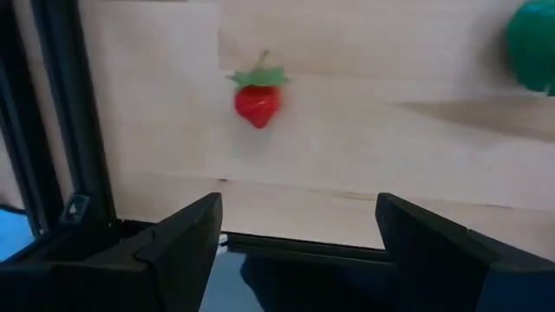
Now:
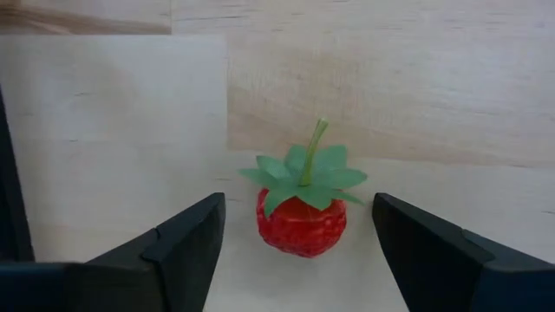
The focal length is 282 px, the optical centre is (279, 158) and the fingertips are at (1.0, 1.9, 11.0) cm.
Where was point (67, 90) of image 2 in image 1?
[124, 36]
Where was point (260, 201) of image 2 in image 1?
[234, 92]
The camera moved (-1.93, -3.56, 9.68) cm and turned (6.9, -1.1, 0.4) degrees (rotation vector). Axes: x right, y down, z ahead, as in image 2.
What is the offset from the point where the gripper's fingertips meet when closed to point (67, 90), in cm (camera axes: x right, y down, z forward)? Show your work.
Same point in image 1: (124, 36)
Lens distortion: small
With the camera's turn undone = (124, 36) rotated by (-6.9, 1.1, -0.4) degrees = (137, 76)
Disparity in x = 137 − 67 = 70 px
Pixels from centre = 137 − 279 = -142 px
Depth = (focal length × move right − pixels from centre × move ahead) ÷ disparity = (282 × (-1.93) − (-142) × 9.68) ÷ 70 = (-544.26 − (-1374.56)) ÷ 70 = 830.3 ÷ 70 = 11.9 cm
Right of the camera = (x − centre x) × depth ÷ focal length = (67 − 279) × 11.9 ÷ 282 = -8.9 cm
Down from the camera = (y − centre y) × depth ÷ focal length = (90 − 158) × 11.9 ÷ 282 = -2.9 cm
Offset = (right, down, depth) − fingertips = (-8.9, -2.9, 11.9) − (1.0, 1.9, 11.0) = (-9.9, -4.8, 0.9) cm
Between the fingers? no
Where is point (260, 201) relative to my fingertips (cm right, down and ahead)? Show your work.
Same point in image 1: (234, 92)
Lens distortion: small
With the camera's turn undone = (234, 92) rotated by (-6.9, 1.1, -0.4) degrees = (240, 127)
Disparity in y = 127 − 201 = -74 px
Pixels from centre = 127 − 158 = -31 px
Depth = (focal length × move down − pixels from centre × move ahead) ÷ disparity = (282 × (-3.56) − (-31) × 9.68) ÷ (-74) = (-1003.92 − (-300.08)) ÷ (-74) = -703.84 ÷ (-74) = 9.5 cm
Right of the camera = (x − centre x) × depth ÷ focal length = (260 − 279) × 9.5 ÷ 282 = -0.6 cm
Down from the camera = (y − centre y) × depth ÷ focal length = (201 − 158) × 9.5 ÷ 282 = 1.4 cm
Offset = (right, down, depth) − fingertips = (-0.6, 1.4, 9.5) − (1.0, 1.9, 11.0) = (-1.6, -0.5, -1.5) cm
Between the fingers? yes
